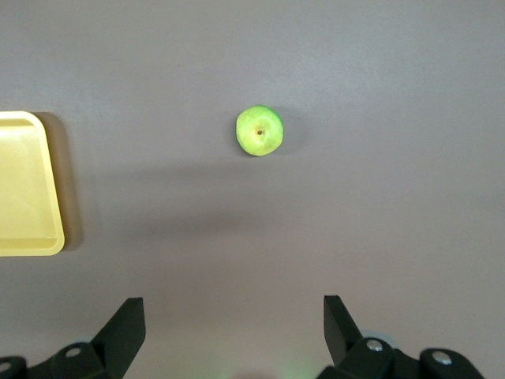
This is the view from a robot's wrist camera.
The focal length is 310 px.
Can you tell how far the green apple is from the camera (cm)? Reply in plain English. The camera is separated from the green apple by 46.3 centimetres.
How wide is the green apple, for grasping purposes (cm)? Reply in plain English. Side to side, the width of the green apple is about 7.2 centimetres.
